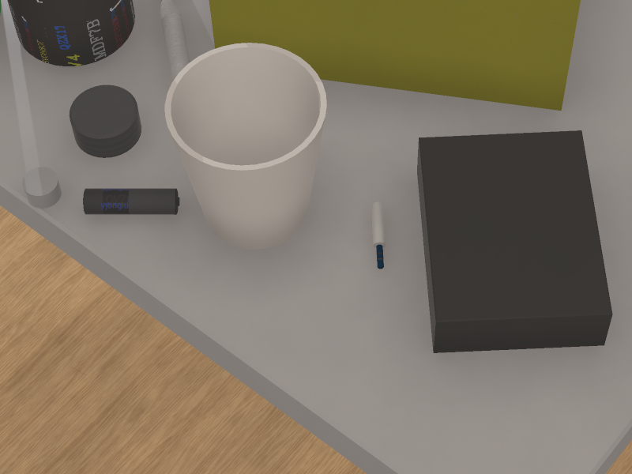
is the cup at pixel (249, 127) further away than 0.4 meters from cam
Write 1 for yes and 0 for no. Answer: 1
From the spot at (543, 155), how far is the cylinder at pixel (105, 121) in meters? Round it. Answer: About 0.24 meters apart.
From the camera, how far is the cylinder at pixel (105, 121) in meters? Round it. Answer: The depth is 0.84 meters.
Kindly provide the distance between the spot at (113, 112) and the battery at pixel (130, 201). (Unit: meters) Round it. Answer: Best guess: 0.06 meters.
